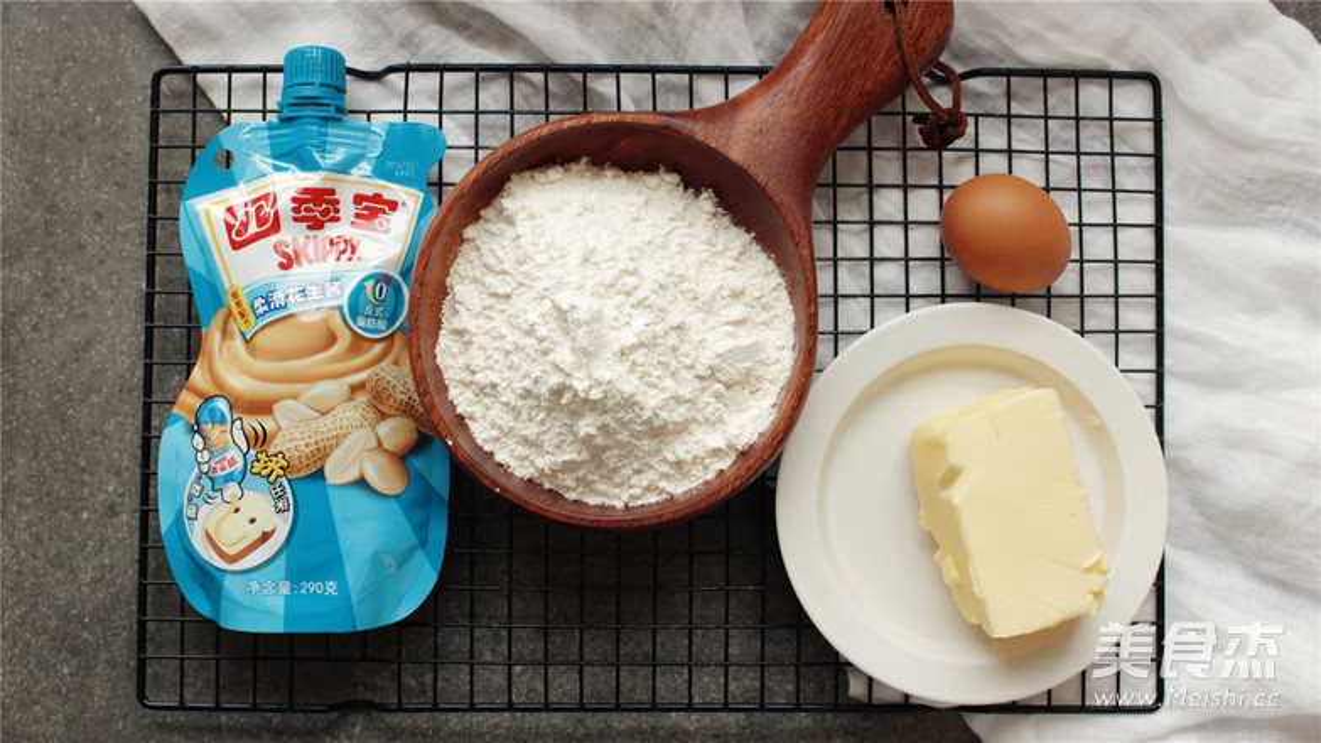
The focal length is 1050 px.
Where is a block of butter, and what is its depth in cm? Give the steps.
Position in the image: (1009, 512)
Endpoints: (975, 401), (1045, 629)
Apparent size = √((1045 − 975)² + (629 − 401)²) = 239 px
True size ≈ 8.9 cm
Depth = focal length × true size / apparent size = 1050 × 8.9 / 239 = 39.1 cm
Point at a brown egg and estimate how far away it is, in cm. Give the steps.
Position in the image: (1006, 233)
Endpoints: (945, 200), (1065, 265)
Apparent size = √((1065 − 945)² + (265 − 200)²) = 136 px
True size ≈ 5.2 cm
Depth = focal length × true size / apparent size = 1050 × 5.2 / 136 = 40.1 cm
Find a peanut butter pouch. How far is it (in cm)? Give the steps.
Position in the image: (304, 372)
Endpoints: (299, 630), (314, 48)
Apparent size = √((314 − 299)² + (630 − 48)²) = 582 px
True size ≈ 22.7 cm
Depth = focal length × true size / apparent size = 1050 × 22.7 / 582 = 41.0 cm
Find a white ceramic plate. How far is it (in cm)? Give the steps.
Position in the image: (884, 531)
Endpoints: (857, 666), (1056, 325)
Apparent size = √((1056 − 857)² + (666 − 325)²) = 395 px
True size ≈ 15.6 cm
Depth = focal length × true size / apparent size = 1050 × 15.6 / 395 = 41.5 cm
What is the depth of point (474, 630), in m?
0.437
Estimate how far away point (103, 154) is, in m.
0.452
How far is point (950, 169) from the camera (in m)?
0.444
